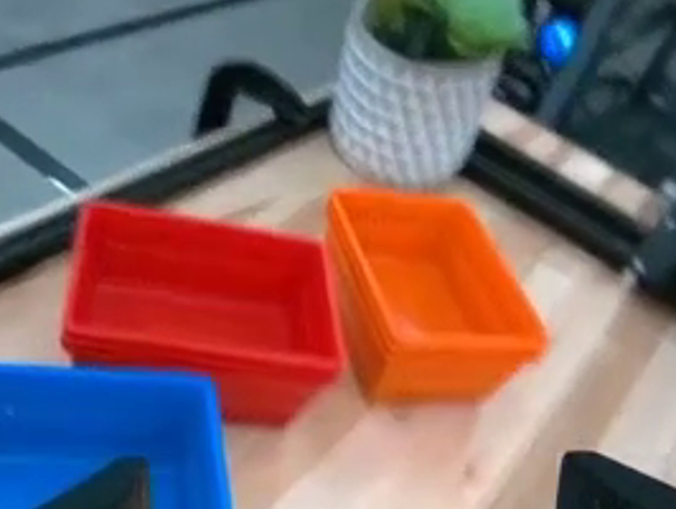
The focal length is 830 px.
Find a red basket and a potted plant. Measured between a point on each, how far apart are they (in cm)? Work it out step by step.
Red basket: pixel (202, 299), depth ~ 54.4 cm
Potted plant: pixel (438, 21), depth ~ 66.9 cm
Difference in the image plane ~ 29.6 cm
Depth difference = 66.9 - 54.4 = 12.5 cm
Straight-line distance = sqrt(difference in the image plane**2 + depth difference**2) = sqrt(29.6**2 + 12.5**2) = 32.1 cm
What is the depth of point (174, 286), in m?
0.54
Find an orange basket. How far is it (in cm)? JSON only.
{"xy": [428, 291], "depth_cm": 63.5}
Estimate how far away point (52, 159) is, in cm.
229.8
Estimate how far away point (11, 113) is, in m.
2.43
